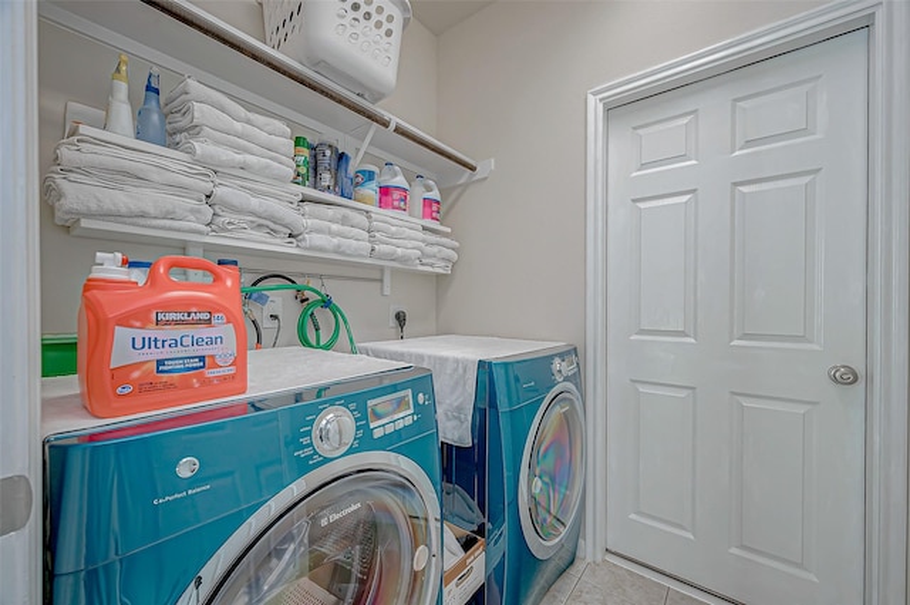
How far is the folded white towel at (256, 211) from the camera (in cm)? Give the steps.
Endpoints: (212, 192), (303, 225)
Real size ≈ 31.4 cm
Size in the image = √((303 − 212)² + (225 − 192)²) = 97 px
Focal length ≈ 380 px
Distance from the camera = focal length × real size / size in the image = 380 × 31.4 / 97 = 123.0 cm
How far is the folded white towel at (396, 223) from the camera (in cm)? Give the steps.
Endpoints: (369, 216), (422, 226)
Real size ≈ 24.1 cm
Size in the image = √((422 − 369)² + (226 − 216)²) = 54 px
Distance from the camera = focal length × real size / size in the image = 380 × 24.1 / 54 = 169.6 cm
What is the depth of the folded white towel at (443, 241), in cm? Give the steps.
Endpoints: (424, 237), (459, 245)
Real size ≈ 19.5 cm
Size in the image = √((459 − 424)² + (245 − 237)²) = 36 px
Distance from the camera = focal length × real size / size in the image = 380 × 19.5 / 36 = 205.8 cm
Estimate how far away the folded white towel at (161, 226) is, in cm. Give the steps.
Endpoints: (100, 218), (210, 229)
Real size ≈ 30.5 cm
Size in the image = √((210 − 100)² + (229 − 218)²) = 111 px
Distance from the camera = focal length × real size / size in the image = 380 × 30.5 / 111 = 104.4 cm
